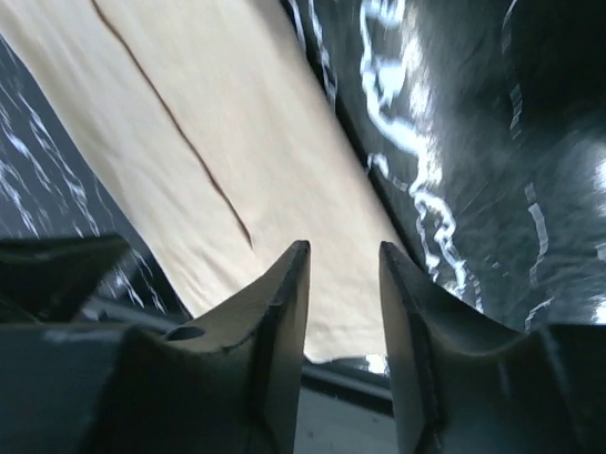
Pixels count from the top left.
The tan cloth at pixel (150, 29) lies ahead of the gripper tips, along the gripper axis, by 14.9 cm.
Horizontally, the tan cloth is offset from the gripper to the left.
